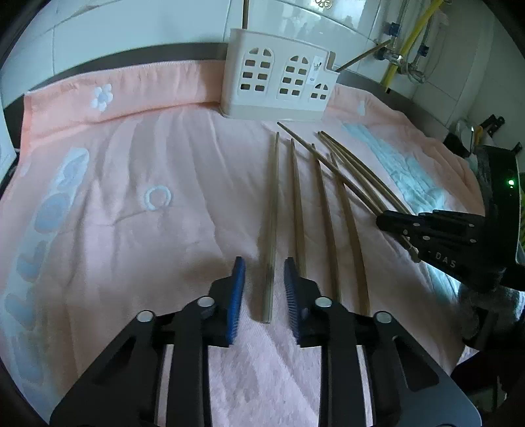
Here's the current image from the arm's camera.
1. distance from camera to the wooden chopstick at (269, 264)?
Roughly 144 mm.
